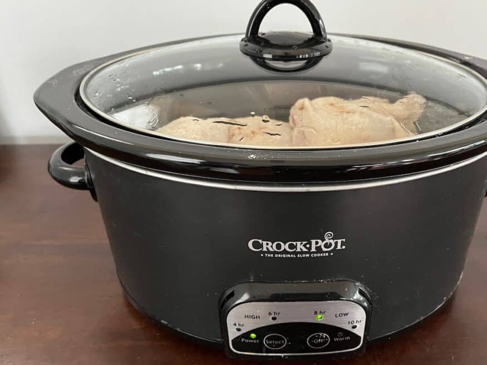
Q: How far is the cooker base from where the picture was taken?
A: about 54.3 cm
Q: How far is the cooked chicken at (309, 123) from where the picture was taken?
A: about 53.3 cm
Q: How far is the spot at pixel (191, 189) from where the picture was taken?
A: about 46.8 cm
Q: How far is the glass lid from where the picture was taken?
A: about 56.5 cm
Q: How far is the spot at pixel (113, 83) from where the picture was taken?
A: about 58.5 cm
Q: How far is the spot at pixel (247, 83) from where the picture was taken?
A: about 57.5 cm
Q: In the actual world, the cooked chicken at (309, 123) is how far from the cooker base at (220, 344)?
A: about 18.3 cm
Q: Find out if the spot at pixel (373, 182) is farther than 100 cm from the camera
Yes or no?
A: no
